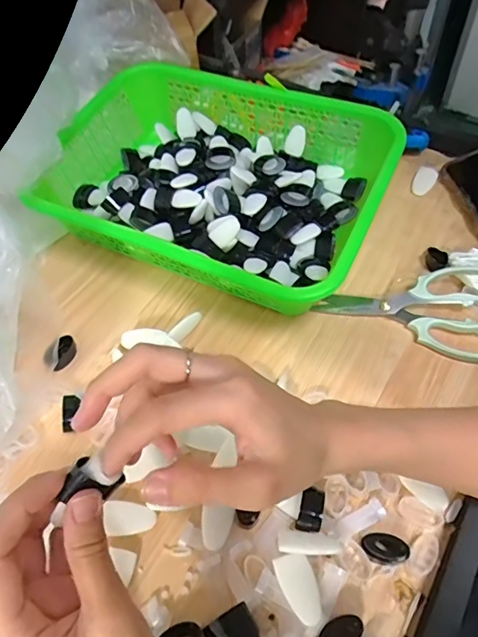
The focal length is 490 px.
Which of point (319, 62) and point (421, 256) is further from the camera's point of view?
point (319, 62)

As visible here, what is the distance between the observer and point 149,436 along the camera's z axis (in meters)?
0.23

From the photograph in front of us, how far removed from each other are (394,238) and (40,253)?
40.7 cm

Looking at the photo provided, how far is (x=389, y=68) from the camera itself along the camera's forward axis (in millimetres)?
1482

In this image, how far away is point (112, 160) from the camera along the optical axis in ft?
2.08

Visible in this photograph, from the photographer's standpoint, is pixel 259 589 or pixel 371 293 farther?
pixel 371 293

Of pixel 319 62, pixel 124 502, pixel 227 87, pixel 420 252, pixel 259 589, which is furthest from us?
pixel 319 62

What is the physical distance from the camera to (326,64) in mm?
1310

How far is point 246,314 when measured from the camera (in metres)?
0.50

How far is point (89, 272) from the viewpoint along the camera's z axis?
21.47 inches

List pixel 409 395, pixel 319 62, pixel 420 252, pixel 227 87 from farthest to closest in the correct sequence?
pixel 319 62, pixel 227 87, pixel 420 252, pixel 409 395

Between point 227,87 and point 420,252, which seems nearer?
point 420,252

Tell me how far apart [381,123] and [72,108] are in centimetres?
33.6

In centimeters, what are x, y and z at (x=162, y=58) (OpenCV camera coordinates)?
(-10.8, -36.9, 68.9)

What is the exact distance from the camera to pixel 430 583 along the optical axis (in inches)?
13.59

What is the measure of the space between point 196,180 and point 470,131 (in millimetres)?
1824

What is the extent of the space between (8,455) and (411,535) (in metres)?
0.33

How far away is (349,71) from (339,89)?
6.4 cm

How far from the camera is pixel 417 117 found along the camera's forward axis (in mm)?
1903

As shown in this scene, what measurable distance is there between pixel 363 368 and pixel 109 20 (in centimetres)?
58.0

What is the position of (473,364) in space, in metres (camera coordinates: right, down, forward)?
(0.215, 0.043, 0.447)

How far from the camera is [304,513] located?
0.37m

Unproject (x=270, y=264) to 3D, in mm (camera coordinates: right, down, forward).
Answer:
(33, -56, 504)
